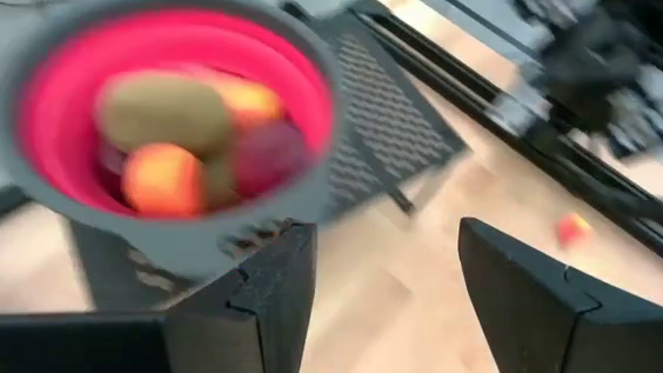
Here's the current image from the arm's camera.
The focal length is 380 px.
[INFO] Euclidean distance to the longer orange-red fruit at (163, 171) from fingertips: 142 mm
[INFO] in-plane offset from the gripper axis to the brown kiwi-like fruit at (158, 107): 116 mm left / 14 mm up
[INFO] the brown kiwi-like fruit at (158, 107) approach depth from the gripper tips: 108 mm
